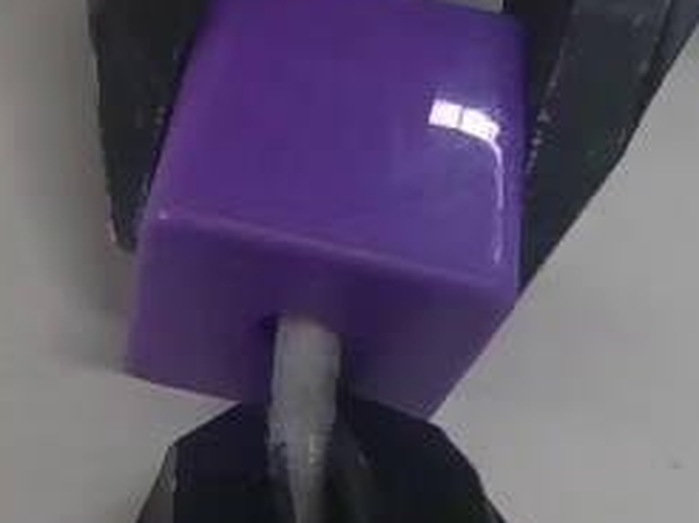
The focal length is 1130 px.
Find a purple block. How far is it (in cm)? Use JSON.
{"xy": [339, 183], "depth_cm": 8.5}
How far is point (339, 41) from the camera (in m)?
0.091
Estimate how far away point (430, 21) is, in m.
0.093
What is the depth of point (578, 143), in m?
0.090
